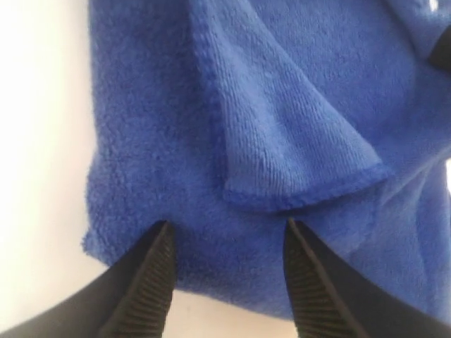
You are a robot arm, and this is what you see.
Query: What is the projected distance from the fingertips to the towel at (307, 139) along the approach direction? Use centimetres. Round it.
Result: 3 centimetres more.
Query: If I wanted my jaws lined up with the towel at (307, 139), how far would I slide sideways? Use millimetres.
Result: Something like 32 millimetres right.
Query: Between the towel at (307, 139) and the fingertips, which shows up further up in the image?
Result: In the image, the towel at (307, 139) appears further up.
